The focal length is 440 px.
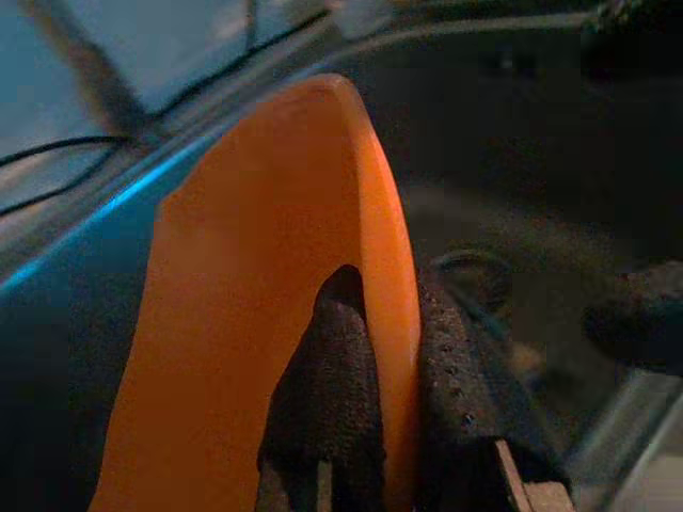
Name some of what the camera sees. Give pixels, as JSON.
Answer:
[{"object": "plate", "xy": [247, 309]}]

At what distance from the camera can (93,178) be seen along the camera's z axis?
1.329ft

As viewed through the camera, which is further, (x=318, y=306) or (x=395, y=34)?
(x=395, y=34)

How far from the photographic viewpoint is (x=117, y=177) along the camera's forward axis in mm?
387

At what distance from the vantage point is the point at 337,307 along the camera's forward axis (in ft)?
0.236

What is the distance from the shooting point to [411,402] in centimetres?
6.2

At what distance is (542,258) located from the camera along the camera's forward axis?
0.403 metres

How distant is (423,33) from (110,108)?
0.892ft

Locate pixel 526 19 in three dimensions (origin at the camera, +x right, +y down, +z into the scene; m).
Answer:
(0.134, -0.173, 0.309)

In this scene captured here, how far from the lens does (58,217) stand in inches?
15.09

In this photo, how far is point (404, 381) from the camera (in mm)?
63

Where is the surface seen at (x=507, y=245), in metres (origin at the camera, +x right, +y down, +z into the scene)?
(0.162, -0.013, 0.424)

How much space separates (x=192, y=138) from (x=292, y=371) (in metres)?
0.377

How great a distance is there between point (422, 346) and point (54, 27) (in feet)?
1.395

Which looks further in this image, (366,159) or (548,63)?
(548,63)

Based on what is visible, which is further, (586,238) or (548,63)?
(586,238)

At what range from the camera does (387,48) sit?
40.0 centimetres

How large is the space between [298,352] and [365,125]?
0.157 feet
